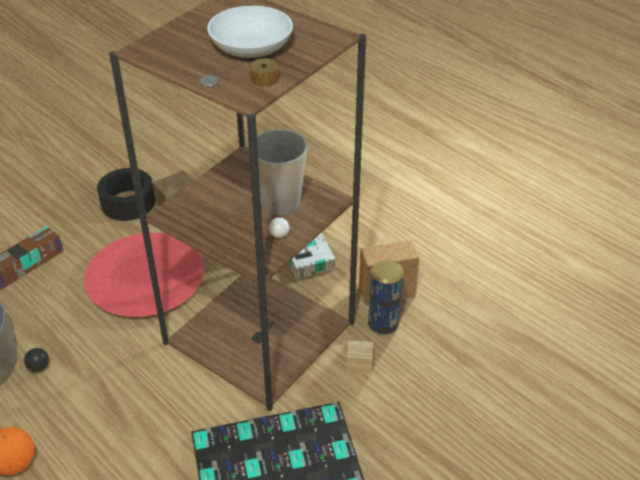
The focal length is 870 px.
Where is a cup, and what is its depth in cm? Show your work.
Location: (281, 176)
Endpoints: (282, 129), (282, 214)
Size in the image = 214 - 129 = 85 px
True size: about 12.4 cm
Depth = focal length * true size / size in the image = 870 * 12.4 / 85 = 126.9 cm
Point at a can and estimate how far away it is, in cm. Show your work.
Location: (385, 297)
Endpoints: (370, 296), (400, 298)
Size in the image = sqrt((400 - 370)^2 + (298 - 296)^2) = 30 px
True size: about 4.9 cm
Depth = focal length * true size / size in the image = 870 * 4.9 / 30 = 142.1 cm
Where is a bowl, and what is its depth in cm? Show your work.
Location: (250, 30)
Endpoints: (208, 32), (290, 32)
Size in the image = 290 - 208 = 82 px
True size: about 10.3 cm
Depth = focal length * true size / size in the image = 870 * 10.3 / 82 = 109.3 cm
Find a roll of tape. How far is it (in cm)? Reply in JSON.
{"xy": [121, 185], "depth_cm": 175.4}
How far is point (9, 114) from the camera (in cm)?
196.9
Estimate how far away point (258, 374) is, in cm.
141.7
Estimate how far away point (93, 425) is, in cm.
135.0
